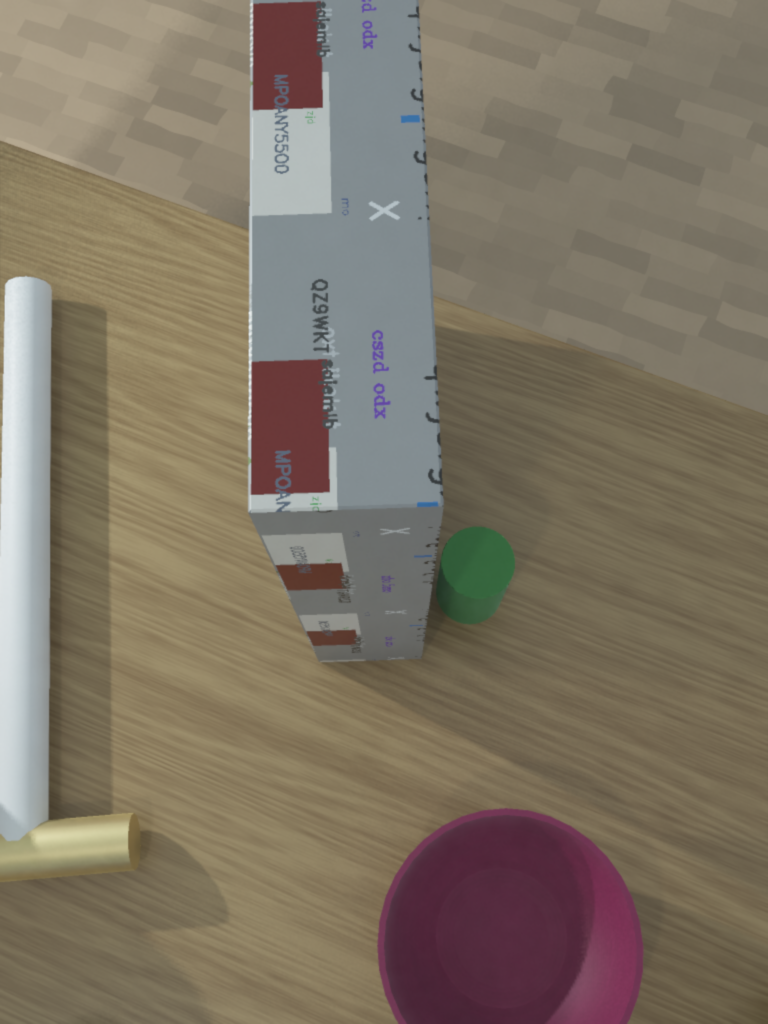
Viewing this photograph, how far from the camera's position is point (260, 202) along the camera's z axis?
31.9cm

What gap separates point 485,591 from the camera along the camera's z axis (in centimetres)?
49.9

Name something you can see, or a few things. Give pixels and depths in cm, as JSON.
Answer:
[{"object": "box", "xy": [343, 323], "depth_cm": 30.7}]

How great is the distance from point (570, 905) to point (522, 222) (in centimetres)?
103.0

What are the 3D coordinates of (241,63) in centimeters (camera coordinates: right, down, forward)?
(-19.3, -60.8, 144.7)

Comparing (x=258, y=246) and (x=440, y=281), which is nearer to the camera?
(x=258, y=246)

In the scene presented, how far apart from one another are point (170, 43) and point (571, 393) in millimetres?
1106

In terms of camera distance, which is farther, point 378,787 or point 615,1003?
point 378,787

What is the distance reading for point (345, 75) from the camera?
33.1 centimetres

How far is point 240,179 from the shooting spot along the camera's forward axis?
139.6cm

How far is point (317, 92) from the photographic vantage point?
1.080 feet

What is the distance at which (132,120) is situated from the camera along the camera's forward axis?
1423 millimetres

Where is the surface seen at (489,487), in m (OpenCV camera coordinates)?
(0.058, -0.013, 0.584)

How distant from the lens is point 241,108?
1.43m

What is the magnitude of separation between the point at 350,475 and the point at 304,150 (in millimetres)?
105

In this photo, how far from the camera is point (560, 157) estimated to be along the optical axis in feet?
4.59

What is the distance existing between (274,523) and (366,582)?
83 mm

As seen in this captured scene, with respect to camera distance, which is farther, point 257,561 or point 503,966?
point 257,561
